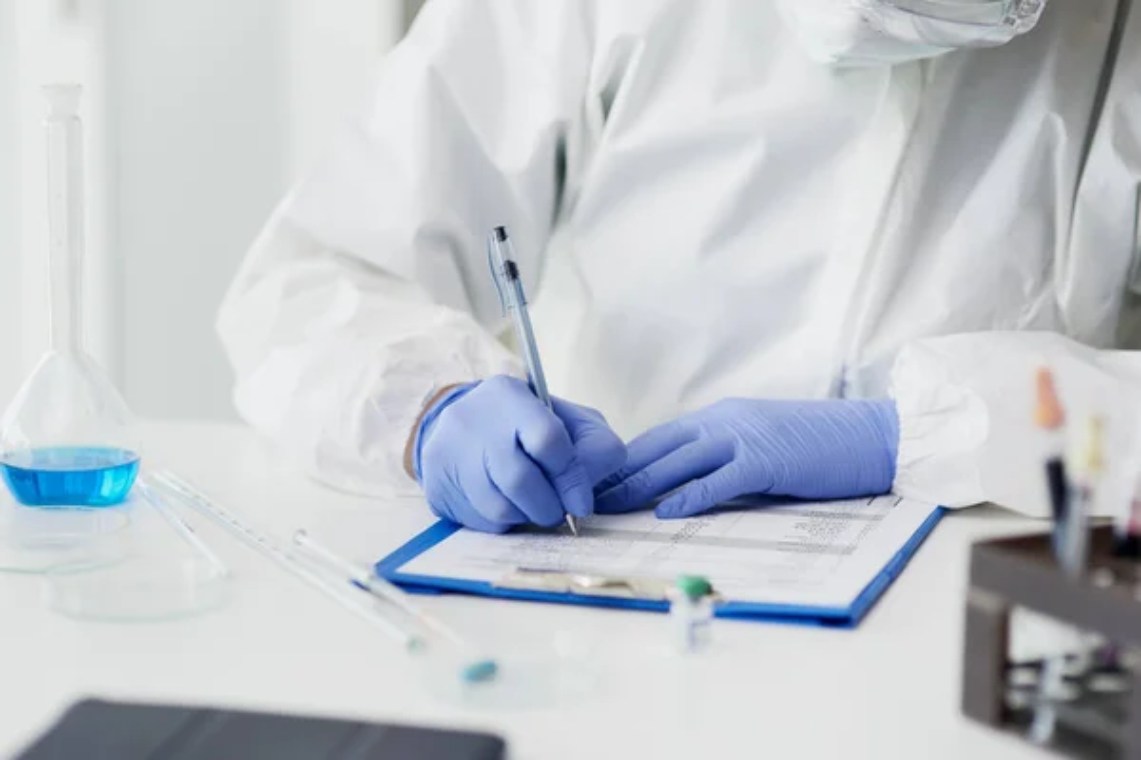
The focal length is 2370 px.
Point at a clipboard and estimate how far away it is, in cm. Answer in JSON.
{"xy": [638, 588], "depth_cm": 101.2}
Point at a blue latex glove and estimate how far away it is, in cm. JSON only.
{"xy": [759, 456], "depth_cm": 115.8}
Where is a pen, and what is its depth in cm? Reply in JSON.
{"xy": [518, 314], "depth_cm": 114.3}
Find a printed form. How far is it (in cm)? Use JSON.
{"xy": [708, 550], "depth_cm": 107.5}
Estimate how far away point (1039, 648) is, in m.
0.869
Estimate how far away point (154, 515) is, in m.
1.144
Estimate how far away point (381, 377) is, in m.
1.239
